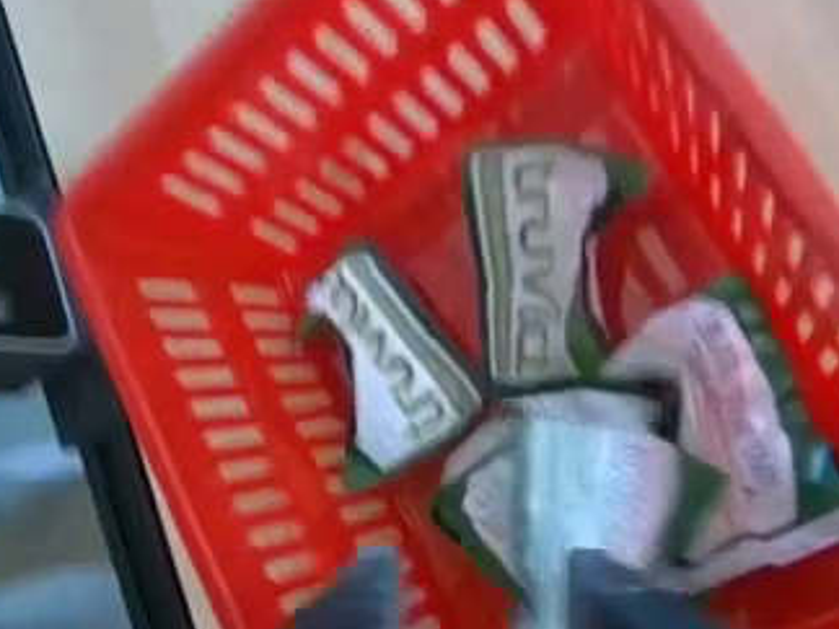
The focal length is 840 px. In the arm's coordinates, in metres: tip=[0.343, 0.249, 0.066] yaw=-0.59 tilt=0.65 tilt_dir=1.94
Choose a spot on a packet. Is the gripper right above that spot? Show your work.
Packet: pixel (418, 402)
Where the gripper would land: (588, 546)
Gap right in the picture ~ -0.045 m
Gap up in the picture ~ 0.025 m
Picture right, in the arm's axes = (cos(yaw), sin(yaw)) = (cos(-0.59), sin(-0.59)) = (0.831, -0.556)
Picture up, in the arm's axes = (-sin(yaw), cos(yaw)) = (0.556, 0.831)
Move = gap right * picture right + gap up * picture up = -0.045 * (0.831, -0.556) + 0.025 * (0.556, 0.831) = (-0.023, 0.046) m
New position = tip + move = (0.343, 0.249) + (-0.023, 0.046) = (0.320, 0.295) m
Distance to move = sqrt((-0.023)**2 + 0.046**2) = 0.051 m
Lined up (within 0.02 m)? 0.051 >= 0.02, so no
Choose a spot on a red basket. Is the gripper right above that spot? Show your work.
Red basket: pixel (384, 66)
Where the gripper would land: (588, 546)
Gap right in the picture ~ -0.041 m
Gap up in the picture ~ 0.088 m
Picture right, in the arm's axes = (cos(yaw), sin(yaw)) = (cos(-0.59), sin(-0.59)) = (0.831, -0.556)
Picture up, in the arm's axes = (-sin(yaw), cos(yaw)) = (0.556, 0.831)
Move = gap right * picture right + gap up * picture up = -0.041 * (0.831, -0.556) + 0.088 * (0.556, 0.831) = (0.015, 0.096) m
New position = tip + move = (0.343, 0.249) + (0.015, 0.096) = (0.358, 0.345) m
Distance to move = sqrt(0.015**2 + 0.096**2) = 0.097 m
Lined up (within 0.02 m)? 0.097 >= 0.02, so no
